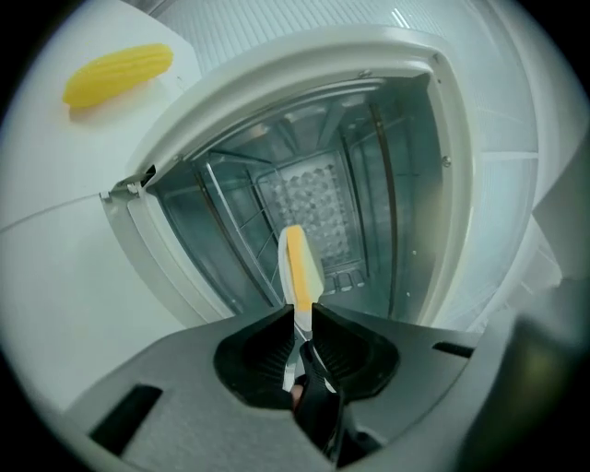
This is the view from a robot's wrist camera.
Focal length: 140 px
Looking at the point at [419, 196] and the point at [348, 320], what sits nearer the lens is the point at [348, 320].
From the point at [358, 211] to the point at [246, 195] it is 23.1 centimeters.
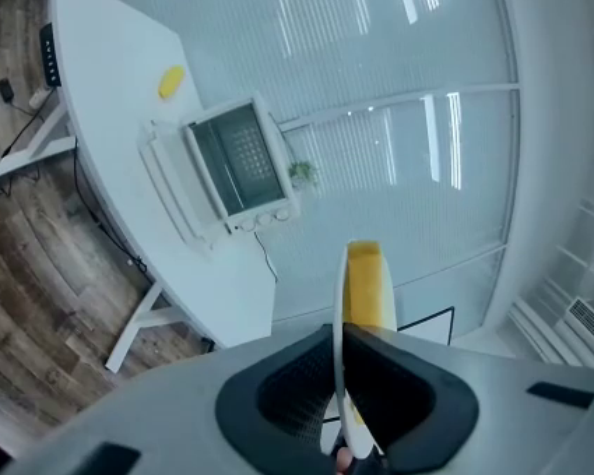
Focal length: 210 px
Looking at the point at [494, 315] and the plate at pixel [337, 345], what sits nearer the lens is the plate at pixel [337, 345].
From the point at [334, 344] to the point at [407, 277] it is 136.5 centimeters.
